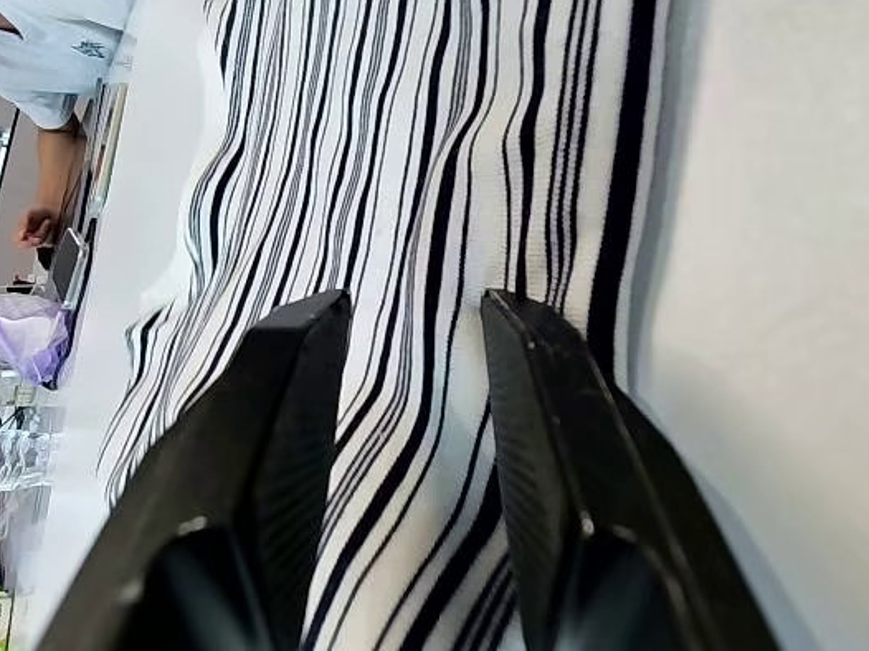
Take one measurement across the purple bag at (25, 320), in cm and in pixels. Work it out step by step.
True size ≈ 8.6 cm
Opposite edges: (8, 363), (36, 296)
Apparent size = √((36 - 8)² + (363 - 296)²) = 73 px
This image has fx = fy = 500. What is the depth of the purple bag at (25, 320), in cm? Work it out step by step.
Depth = focal length · true size / apparent size = 500 · 8.6 / 73 = 58.9 cm
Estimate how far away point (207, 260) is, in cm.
27.0
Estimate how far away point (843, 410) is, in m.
0.06
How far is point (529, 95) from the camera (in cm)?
10.5
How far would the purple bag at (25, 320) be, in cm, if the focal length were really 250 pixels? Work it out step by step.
Depth = focal length · true size / apparent size = 250 · 8.6 / 73 = 29.5 cm
